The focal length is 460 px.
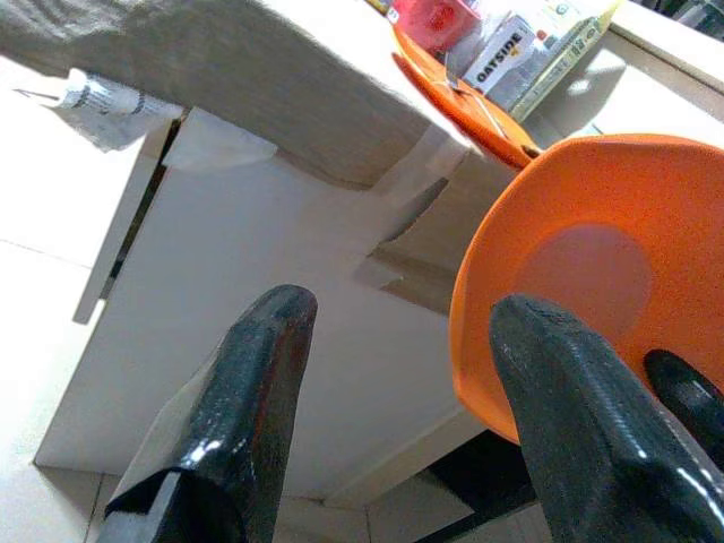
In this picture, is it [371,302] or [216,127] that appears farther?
[371,302]

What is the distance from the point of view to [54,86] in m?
0.300

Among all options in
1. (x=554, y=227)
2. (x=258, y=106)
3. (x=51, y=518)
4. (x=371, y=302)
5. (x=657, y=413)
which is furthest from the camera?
(x=51, y=518)

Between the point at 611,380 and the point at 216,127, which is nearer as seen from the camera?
the point at 611,380

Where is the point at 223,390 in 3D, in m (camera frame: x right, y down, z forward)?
(-0.020, 0.017, 0.063)

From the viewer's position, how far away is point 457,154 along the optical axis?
16.57 inches

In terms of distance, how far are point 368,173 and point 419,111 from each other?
7.1 cm

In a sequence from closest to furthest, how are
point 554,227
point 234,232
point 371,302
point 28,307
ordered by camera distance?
point 554,227 → point 234,232 → point 371,302 → point 28,307

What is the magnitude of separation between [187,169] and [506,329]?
14.77 inches

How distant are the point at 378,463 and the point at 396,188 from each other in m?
0.664

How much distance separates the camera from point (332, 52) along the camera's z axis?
340 millimetres

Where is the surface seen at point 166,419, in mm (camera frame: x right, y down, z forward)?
(-28, 20, 63)

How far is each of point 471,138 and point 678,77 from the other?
46.3 centimetres

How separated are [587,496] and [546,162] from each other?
21.4cm

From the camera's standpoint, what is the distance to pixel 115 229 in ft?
1.545

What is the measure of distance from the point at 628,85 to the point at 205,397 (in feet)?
2.883

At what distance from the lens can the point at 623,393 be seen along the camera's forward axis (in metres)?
0.064

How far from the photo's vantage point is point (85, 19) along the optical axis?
29.2cm

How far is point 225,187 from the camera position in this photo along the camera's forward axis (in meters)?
0.425

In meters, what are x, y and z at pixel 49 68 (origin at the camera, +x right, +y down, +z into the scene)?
(-0.209, -0.133, 0.299)

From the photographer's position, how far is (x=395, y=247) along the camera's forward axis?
500 mm

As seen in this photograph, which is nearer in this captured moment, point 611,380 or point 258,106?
point 611,380

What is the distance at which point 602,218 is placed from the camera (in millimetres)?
281
